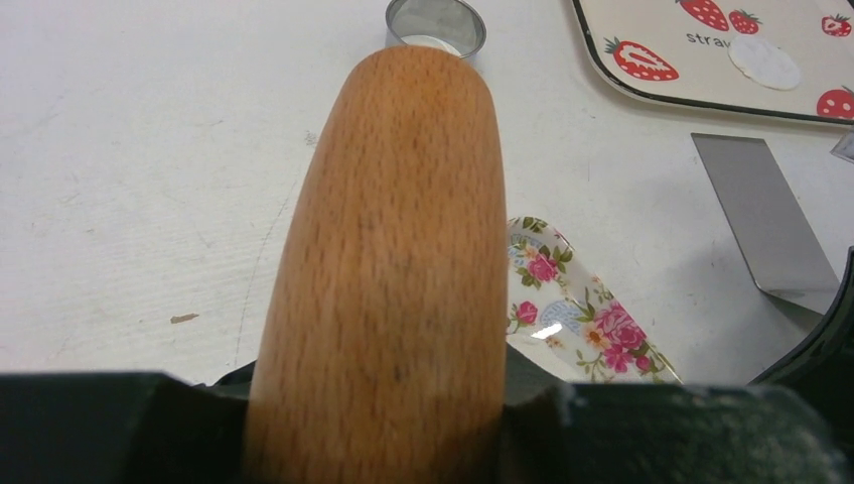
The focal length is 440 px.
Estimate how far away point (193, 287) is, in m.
0.22
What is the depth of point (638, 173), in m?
0.32
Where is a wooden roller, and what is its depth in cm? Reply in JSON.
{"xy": [378, 392], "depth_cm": 5.1}
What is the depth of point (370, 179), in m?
0.07
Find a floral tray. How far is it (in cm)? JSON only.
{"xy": [570, 323], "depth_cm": 24.8}
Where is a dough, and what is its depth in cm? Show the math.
Position in the image: (763, 63)
Endpoints: (732, 40), (795, 85)
Apparent size = sqrt((795 - 732)**2 + (85 - 40)**2) = 77 px
True size ~ 7.0 cm
Depth = focal length * true size / apparent size = 440 * 7.0 / 77 = 40.0 cm
